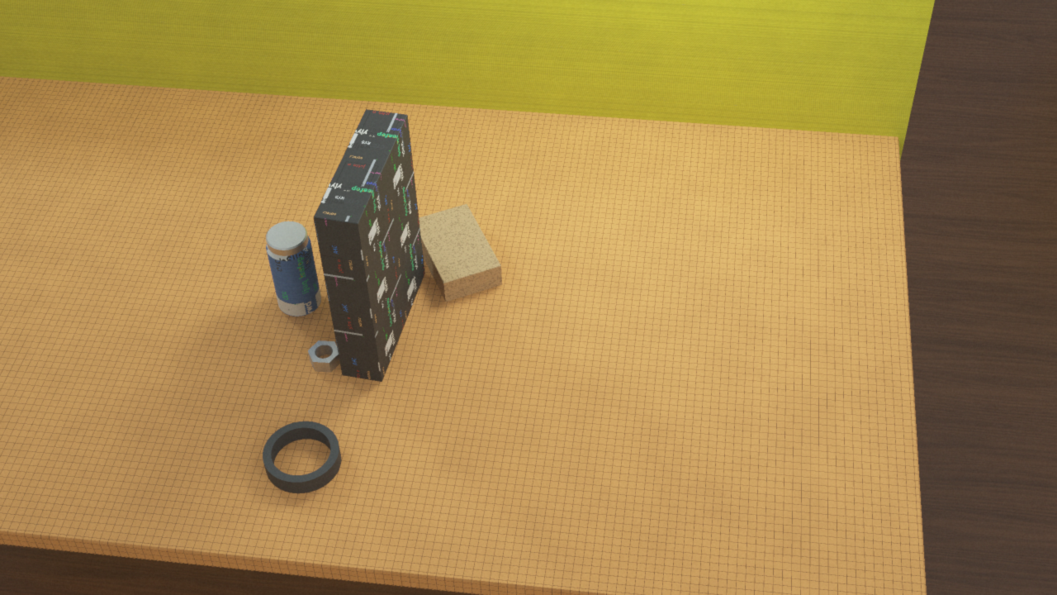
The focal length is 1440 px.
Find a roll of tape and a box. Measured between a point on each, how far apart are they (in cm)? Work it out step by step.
Roll of tape: at (310, 478), depth: about 180.6 cm
Box: at (371, 244), depth: about 179.6 cm
Difference in the image plane: about 30.4 cm
Depth difference = 180.6 - 179.6 = 1.0 cm
Distance = sqrt(difference in the image plane^2 + depth difference^2) = sqrt(30.4^2 + 1.0^2) = 30.4 cm
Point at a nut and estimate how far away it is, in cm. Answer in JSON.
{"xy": [323, 350], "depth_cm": 197.4}
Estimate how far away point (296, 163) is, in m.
2.256
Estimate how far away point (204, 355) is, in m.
1.984
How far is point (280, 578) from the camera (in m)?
2.562
